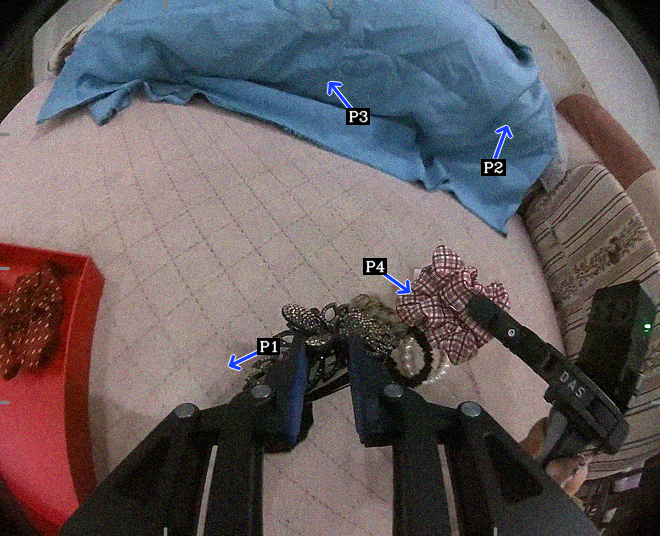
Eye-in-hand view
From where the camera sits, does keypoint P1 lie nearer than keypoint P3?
Yes.

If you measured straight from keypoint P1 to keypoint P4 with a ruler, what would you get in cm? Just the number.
14.0

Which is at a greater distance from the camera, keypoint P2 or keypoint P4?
keypoint P2

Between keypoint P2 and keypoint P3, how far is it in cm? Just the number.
32.5

